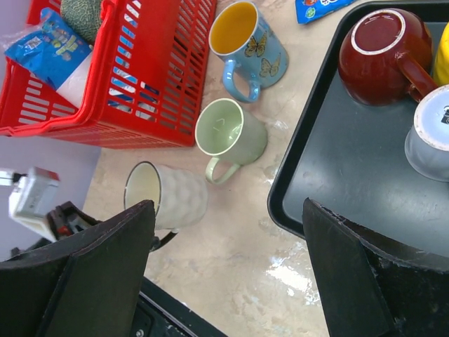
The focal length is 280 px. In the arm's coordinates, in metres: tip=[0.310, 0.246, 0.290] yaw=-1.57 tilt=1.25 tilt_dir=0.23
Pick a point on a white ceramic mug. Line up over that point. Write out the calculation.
White ceramic mug: pixel (178, 193)
Where the gripper would land: (343, 237)
Offset right in the image ≈ -0.155 m
Offset up in the image ≈ 0.050 m
Image right, in the arm's axes = (cos(yaw), sin(yaw)) = (cos(-1.57), sin(-1.57)) = (0.001, -1.000)
Image up, in the arm's axes = (-sin(yaw), cos(yaw)) = (1.000, 0.001)
Move = offset right × image right + offset up × image up = -0.155 × (0.001, -1.000) + 0.050 × (1.000, 0.001) = (0.050, 0.155) m
Target = tip + move = (0.310, 0.246) + (0.050, 0.155) = (0.360, 0.401) m
Length of the move = √(0.050² + 0.155²) = 0.163 m
Lined up already (within 0.02 m)? 0.163 ≥ 0.02, so no
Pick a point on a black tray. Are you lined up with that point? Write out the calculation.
Black tray: pixel (345, 161)
Where the gripper would land: (343, 237)
Offset right in the image ≈ 0.016 m
Offset up in the image ≈ 0.101 m
Image right, in the arm's axes = (cos(yaw), sin(yaw)) = (cos(-1.57), sin(-1.57)) = (0.001, -1.000)
Image up, in the arm's axes = (-sin(yaw), cos(yaw)) = (1.000, 0.001)
Move = offset right × image right + offset up × image up = 0.016 × (0.001, -1.000) + 0.101 × (1.000, 0.001) = (0.101, -0.016) m
Target = tip + move = (0.310, 0.246) + (0.101, -0.016) = (0.411, 0.230) m
Length of the move = √(0.101² + (-0.016)²) = 0.102 m
Lined up (within 0.02 m)? 0.102 ≥ 0.02, so no
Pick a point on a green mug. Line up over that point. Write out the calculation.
Green mug: pixel (229, 135)
Where the gripper would land: (343, 237)
Offset right in the image ≈ -0.166 m
Offset up in the image ≈ 0.182 m
Image right, in the arm's axes = (cos(yaw), sin(yaw)) = (cos(-1.57), sin(-1.57)) = (0.001, -1.000)
Image up, in the arm's axes = (-sin(yaw), cos(yaw)) = (1.000, 0.001)
Move = offset right × image right + offset up × image up = -0.166 × (0.001, -1.000) + 0.182 × (1.000, 0.001) = (0.182, 0.166) m
Target = tip + move = (0.310, 0.246) + (0.182, 0.166) = (0.492, 0.412) m
Length of the move = √(0.182² + 0.166²) = 0.246 m
Lined up already (within 0.02 m)? 0.246 ≥ 0.02, so no
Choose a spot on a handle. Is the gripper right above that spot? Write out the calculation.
Handle: pixel (231, 63)
Where the gripper would land: (343, 237)
Offset right in the image ≈ -0.098 m
Offset up in the image ≈ 0.239 m
Image right, in the arm's axes = (cos(yaw), sin(yaw)) = (cos(-1.57), sin(-1.57)) = (0.001, -1.000)
Image up, in the arm's axes = (-sin(yaw), cos(yaw)) = (1.000, 0.001)
Move = offset right × image right + offset up × image up = -0.098 × (0.001, -1.000) + 0.239 × (1.000, 0.001) = (0.239, 0.098) m
Target = tip + move = (0.310, 0.246) + (0.239, 0.098) = (0.549, 0.344) m
Length of the move = √(0.239² + 0.098²) = 0.258 m
Lined up (within 0.02 m)? 0.258 ≥ 0.02, so no
